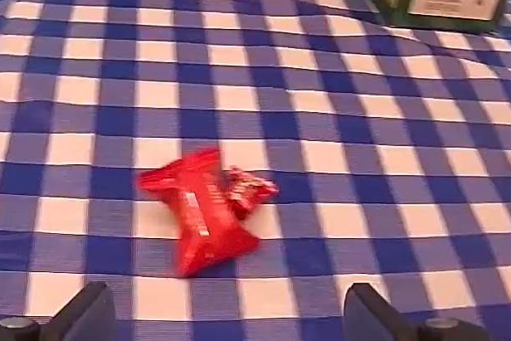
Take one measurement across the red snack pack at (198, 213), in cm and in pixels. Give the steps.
True size ≈ 6.2 cm
Opposite edges: (175, 160), (219, 261)
Apparent size = √((219 - 175)² + (261 - 160)²) = 110 px
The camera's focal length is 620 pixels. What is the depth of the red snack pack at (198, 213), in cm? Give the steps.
Distance from the camera = focal length × true size / apparent size = 620 × 6.2 / 110 = 34.9 cm
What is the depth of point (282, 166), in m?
0.402
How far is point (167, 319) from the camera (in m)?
0.308
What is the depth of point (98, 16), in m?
0.502
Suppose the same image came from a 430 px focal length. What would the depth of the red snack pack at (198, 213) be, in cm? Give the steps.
Distance from the camera = focal length × true size / apparent size = 430 × 6.2 / 110 = 24.2 cm
